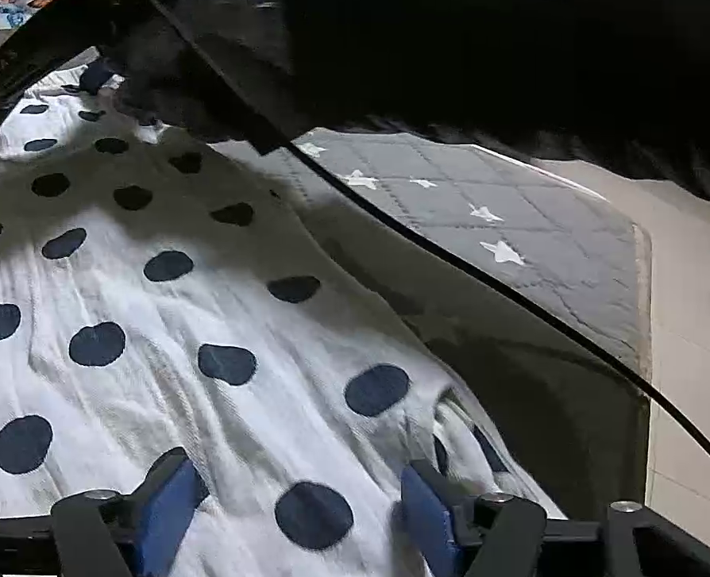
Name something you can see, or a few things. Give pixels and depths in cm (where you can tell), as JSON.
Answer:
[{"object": "white dotted garment", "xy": [105, 311], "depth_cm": 20.2}, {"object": "grey star-print tabletop", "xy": [494, 214], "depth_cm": 36.0}, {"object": "cable", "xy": [534, 309]}, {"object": "dark sleeve", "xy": [612, 33], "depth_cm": 19.6}]

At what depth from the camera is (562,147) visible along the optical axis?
0.785ft

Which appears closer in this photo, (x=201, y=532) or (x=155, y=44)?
(x=201, y=532)

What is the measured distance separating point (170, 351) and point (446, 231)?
189 millimetres

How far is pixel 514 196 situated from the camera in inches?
15.23

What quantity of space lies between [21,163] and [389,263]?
20.5 cm

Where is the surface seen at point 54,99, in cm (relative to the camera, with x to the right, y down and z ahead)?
(-20.3, -13.4, 35.7)

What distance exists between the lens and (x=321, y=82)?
0.860 feet

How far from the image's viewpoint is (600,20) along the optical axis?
0.646 feet

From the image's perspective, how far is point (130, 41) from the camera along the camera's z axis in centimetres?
26.6

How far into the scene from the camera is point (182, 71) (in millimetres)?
277

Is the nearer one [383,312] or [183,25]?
[383,312]

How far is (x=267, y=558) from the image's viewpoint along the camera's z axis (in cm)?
13.6

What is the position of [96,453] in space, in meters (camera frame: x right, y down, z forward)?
(-0.075, 0.048, 0.156)

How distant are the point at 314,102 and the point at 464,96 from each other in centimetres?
7.4

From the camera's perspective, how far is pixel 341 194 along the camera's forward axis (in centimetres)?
34.0

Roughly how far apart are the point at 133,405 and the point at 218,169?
0.541ft

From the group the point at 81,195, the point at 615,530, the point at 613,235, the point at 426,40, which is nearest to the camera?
the point at 615,530
